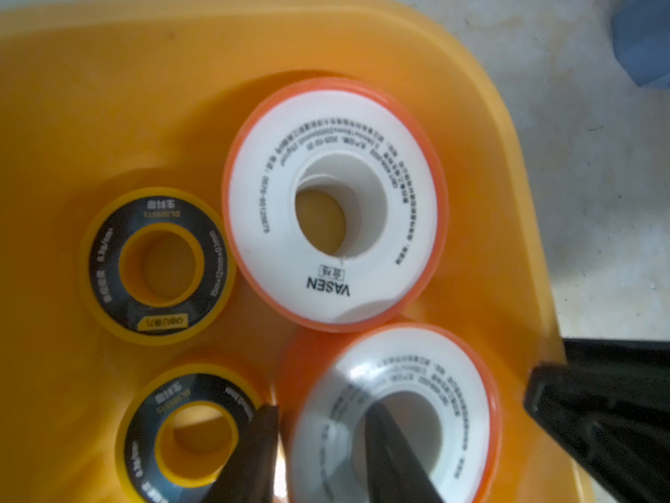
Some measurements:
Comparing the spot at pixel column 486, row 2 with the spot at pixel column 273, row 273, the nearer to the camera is the spot at pixel column 273, row 273.
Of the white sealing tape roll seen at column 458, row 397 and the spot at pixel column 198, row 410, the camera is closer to the white sealing tape roll seen at column 458, row 397.
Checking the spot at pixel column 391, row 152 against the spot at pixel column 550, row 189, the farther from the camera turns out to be the spot at pixel column 550, row 189.
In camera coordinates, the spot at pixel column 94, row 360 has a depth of 113 mm.
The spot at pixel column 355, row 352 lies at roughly 86 mm from the camera.
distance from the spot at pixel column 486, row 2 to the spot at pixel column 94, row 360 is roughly 256 mm
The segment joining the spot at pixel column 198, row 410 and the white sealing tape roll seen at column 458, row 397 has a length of 96 mm.
